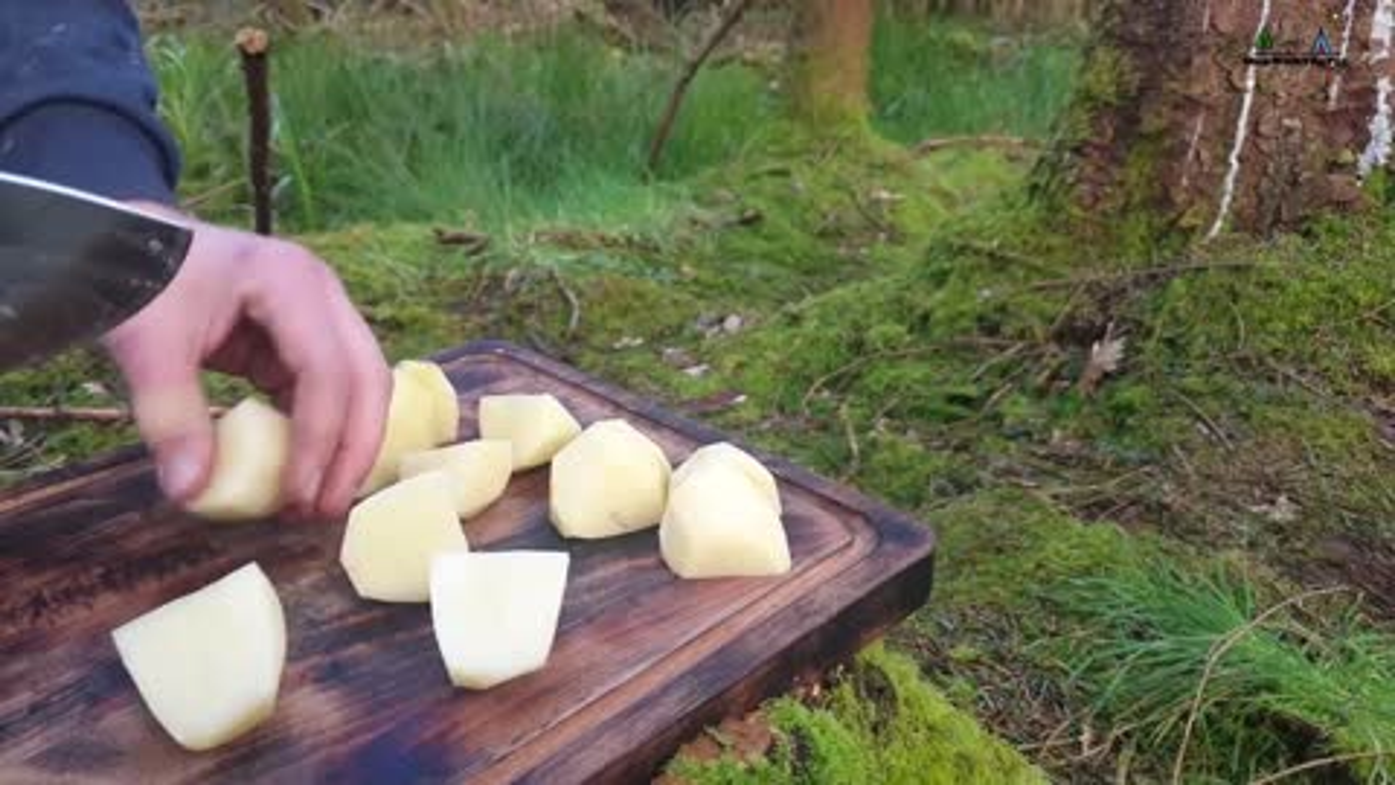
What's the grasp width for the peeled potato chunk at (210, 658)? Roughly is fine. Approx. 2 inches
